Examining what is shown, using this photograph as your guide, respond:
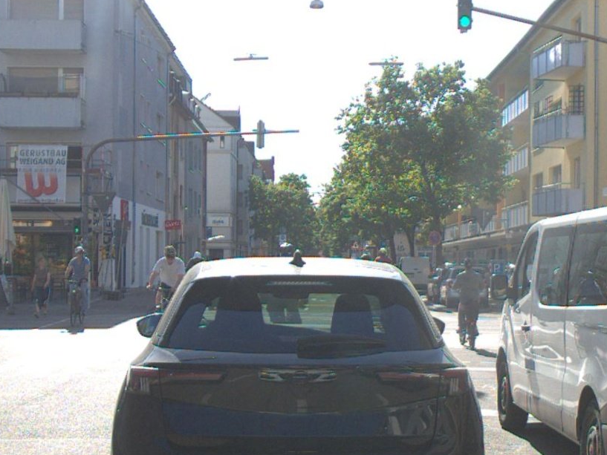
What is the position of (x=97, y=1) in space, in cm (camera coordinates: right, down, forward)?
(-801, -837, 4714)

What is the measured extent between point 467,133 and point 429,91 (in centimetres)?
485

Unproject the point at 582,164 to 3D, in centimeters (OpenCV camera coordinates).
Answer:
(1117, -241, 4773)

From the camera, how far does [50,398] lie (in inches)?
533

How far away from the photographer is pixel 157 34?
58.1 m

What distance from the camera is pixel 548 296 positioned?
9.81 m

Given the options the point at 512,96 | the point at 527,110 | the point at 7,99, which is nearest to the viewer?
the point at 7,99

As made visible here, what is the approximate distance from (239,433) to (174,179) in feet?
204

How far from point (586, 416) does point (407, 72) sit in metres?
49.9

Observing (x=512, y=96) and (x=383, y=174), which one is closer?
(x=383, y=174)

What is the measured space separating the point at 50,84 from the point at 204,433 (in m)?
43.5

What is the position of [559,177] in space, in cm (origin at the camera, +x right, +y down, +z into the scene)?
(1158, -219, 5409)

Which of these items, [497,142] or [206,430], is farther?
[497,142]

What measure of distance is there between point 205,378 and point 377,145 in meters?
50.6

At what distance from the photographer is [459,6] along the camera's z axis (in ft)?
73.2

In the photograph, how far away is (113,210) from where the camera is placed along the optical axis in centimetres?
4683

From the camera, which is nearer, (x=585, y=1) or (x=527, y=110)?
(x=585, y=1)

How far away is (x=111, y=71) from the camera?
4700cm

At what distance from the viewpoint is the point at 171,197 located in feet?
218

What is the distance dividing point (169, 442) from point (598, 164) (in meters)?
43.4

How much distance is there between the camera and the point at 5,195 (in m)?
42.5

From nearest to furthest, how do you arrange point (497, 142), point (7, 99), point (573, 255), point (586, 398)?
point (586, 398), point (573, 255), point (7, 99), point (497, 142)

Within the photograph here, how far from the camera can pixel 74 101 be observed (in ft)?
150
